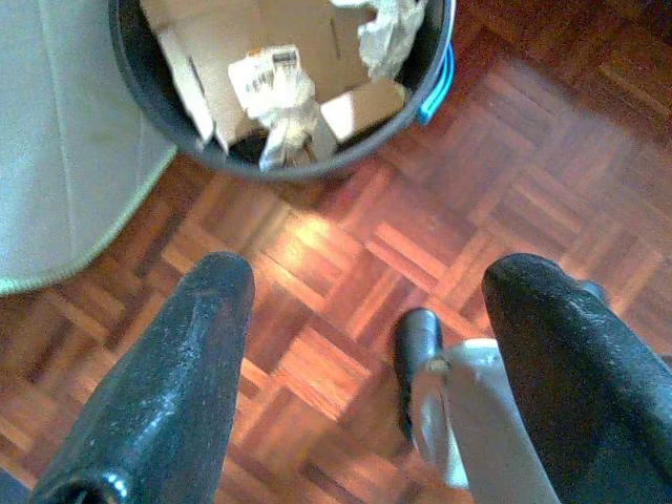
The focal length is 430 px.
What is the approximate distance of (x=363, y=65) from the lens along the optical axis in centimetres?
43.1

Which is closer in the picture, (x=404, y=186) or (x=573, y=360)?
(x=573, y=360)

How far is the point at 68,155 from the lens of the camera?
0.467m

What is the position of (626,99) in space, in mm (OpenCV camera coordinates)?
(410, -217, 593)

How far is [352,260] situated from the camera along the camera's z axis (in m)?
0.648

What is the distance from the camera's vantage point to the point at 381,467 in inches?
25.87

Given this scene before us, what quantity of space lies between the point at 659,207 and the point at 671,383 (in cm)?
67.9

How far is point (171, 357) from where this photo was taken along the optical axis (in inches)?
2.43

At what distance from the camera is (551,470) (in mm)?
76

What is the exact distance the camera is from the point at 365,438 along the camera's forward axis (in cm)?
65.8

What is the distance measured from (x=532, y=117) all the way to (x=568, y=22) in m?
0.140

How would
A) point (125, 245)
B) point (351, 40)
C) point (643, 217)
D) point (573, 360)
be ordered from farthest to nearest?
point (125, 245)
point (643, 217)
point (351, 40)
point (573, 360)

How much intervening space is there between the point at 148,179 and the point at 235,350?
61.2 cm

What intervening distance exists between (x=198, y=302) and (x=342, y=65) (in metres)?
0.425

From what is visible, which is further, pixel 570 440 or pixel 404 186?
pixel 404 186

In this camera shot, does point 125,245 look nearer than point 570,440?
No

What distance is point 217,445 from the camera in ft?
0.251

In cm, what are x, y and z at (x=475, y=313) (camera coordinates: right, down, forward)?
(20.6, 8.9, 63.0)

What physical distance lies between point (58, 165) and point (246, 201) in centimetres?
25.8

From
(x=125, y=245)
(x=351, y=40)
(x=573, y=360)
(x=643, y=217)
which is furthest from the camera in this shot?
(x=125, y=245)

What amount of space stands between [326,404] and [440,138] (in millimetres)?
440

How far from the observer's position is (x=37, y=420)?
737 mm

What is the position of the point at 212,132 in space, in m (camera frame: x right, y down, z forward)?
(-0.138, -0.134, 0.475)
